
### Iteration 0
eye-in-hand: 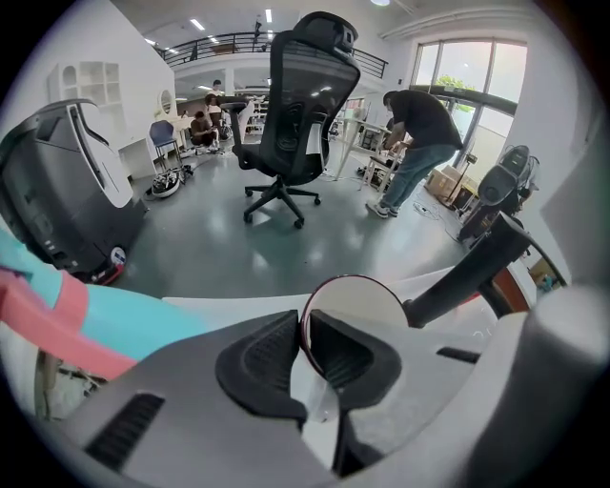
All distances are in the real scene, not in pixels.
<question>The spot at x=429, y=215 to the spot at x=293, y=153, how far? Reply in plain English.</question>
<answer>I'd say 194.0 centimetres.</answer>
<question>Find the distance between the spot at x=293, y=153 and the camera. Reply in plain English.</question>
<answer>Estimated at 66.8 centimetres.</answer>

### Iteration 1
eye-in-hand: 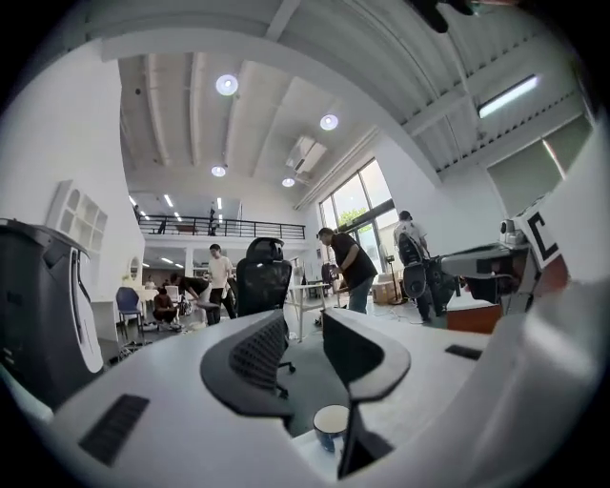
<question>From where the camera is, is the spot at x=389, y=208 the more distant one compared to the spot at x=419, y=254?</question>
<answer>yes</answer>
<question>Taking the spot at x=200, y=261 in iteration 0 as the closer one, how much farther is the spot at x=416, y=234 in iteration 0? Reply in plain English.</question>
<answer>Roughly 43.8 centimetres farther from the camera.</answer>
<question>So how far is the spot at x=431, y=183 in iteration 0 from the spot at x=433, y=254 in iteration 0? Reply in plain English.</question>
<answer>That's roughly 245.7 centimetres.</answer>
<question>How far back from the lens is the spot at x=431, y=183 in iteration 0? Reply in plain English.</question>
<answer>The camera is 235.3 centimetres from the spot at x=431, y=183 in iteration 0.</answer>
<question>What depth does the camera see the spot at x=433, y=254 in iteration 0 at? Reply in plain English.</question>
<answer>Close to 103.6 centimetres.</answer>
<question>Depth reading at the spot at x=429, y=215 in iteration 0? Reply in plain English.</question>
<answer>153.7 centimetres, roughly.</answer>
